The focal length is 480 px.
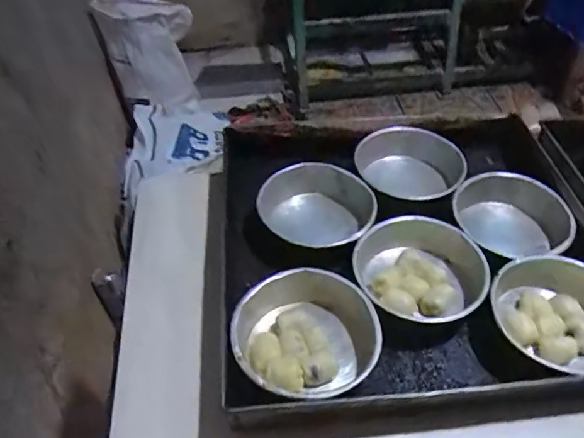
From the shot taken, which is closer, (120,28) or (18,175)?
(18,175)

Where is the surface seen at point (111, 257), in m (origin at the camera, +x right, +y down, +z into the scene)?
(-0.531, 0.115, 1.449)

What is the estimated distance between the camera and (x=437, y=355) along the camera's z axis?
0.523 m

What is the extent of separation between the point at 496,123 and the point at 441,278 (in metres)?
0.320

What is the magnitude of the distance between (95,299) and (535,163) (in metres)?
1.248

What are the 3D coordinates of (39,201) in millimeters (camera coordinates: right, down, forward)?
(-698, -47, 1382)

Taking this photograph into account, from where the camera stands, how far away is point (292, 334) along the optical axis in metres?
0.517

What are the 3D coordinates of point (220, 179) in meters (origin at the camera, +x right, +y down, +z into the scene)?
(-0.101, -0.056, 0.700)

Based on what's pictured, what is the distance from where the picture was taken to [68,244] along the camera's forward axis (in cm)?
142.0

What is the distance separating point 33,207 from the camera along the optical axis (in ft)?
4.499

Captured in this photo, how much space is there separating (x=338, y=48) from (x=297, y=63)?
242 millimetres

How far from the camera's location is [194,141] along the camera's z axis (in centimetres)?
188.8

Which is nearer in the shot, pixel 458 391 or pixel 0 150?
pixel 458 391

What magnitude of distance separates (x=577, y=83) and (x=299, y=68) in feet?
4.768

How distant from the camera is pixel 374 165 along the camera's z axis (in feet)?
2.456

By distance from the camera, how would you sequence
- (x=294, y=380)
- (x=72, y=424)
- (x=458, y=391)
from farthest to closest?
(x=72, y=424) > (x=294, y=380) > (x=458, y=391)

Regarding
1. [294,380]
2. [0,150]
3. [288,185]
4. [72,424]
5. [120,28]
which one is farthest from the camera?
[120,28]

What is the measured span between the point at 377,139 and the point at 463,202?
0.547 feet

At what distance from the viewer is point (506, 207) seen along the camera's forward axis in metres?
0.648

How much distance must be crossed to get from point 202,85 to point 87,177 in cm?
119.1

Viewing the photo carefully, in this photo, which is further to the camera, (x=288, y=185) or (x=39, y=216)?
(x=39, y=216)

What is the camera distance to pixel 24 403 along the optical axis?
95.9cm

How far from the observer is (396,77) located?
8.793ft
